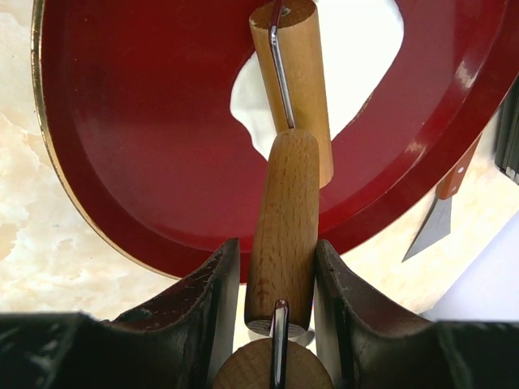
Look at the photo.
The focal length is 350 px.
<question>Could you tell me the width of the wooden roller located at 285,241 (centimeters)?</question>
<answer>About 2.4 centimeters</answer>
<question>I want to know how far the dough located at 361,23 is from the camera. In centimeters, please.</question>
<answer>About 18.1 centimeters</answer>
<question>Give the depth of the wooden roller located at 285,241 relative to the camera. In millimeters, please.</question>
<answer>About 130 millimeters</answer>
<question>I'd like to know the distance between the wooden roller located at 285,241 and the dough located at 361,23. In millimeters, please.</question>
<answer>About 125 millimeters</answer>
